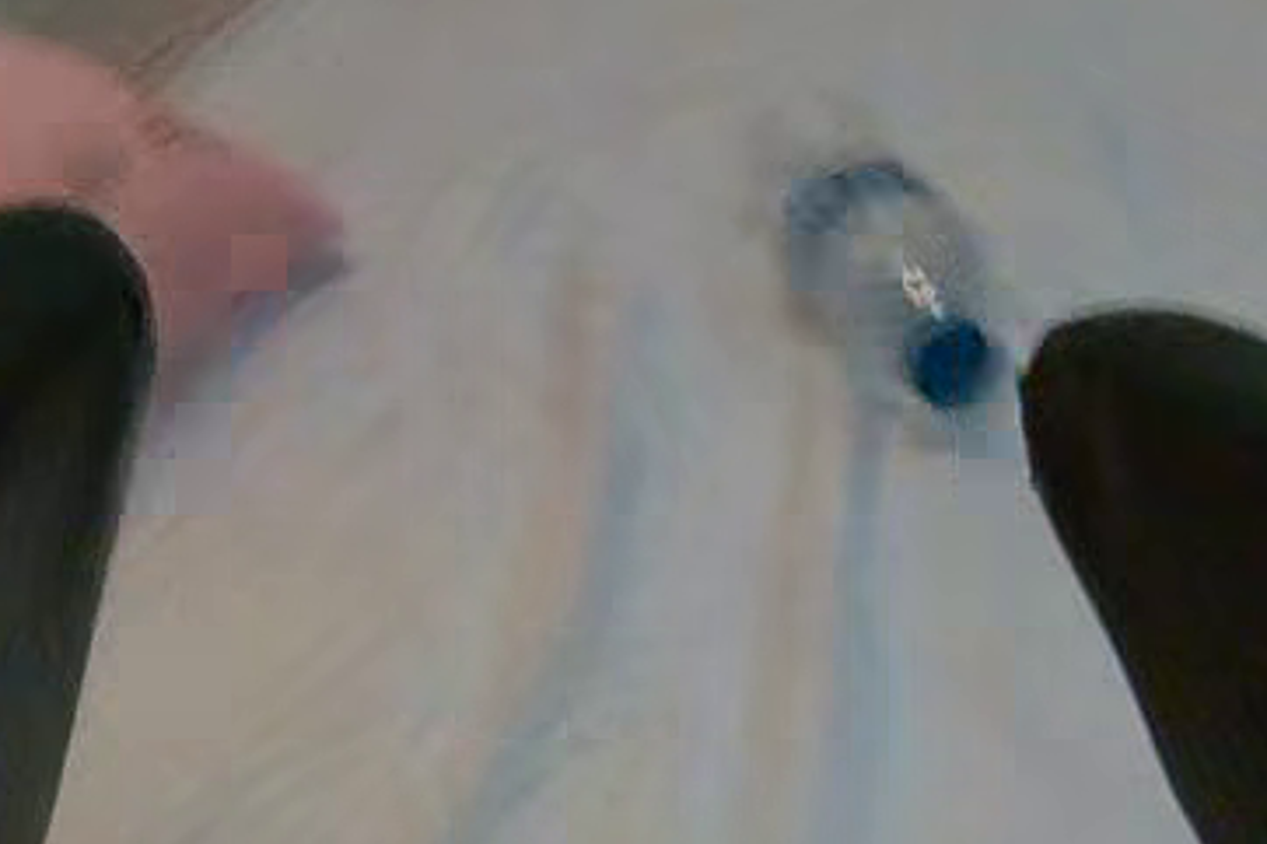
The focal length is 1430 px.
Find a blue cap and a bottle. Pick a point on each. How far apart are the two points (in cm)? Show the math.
Blue cap: at (950, 358), depth ≈ 44.5 cm
Bottle: at (880, 253), depth ≈ 48.0 cm
Difference in the image plane ≈ 3.5 cm
Depth difference = 48.0 - 44.5 = 3.5 cm
Distance = √(difference in the image plane² + depth difference²) = √(3.5² + 3.5²) = 4.9 cm
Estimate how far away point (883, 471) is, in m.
0.455
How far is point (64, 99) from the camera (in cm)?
52.9
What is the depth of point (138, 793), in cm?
39.5
